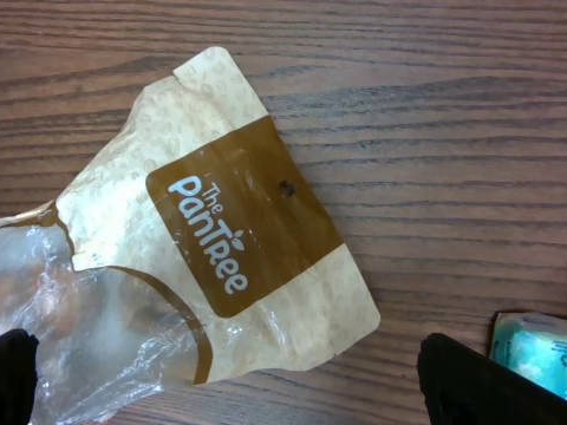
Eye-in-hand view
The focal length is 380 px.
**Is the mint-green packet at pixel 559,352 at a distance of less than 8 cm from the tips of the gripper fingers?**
No.

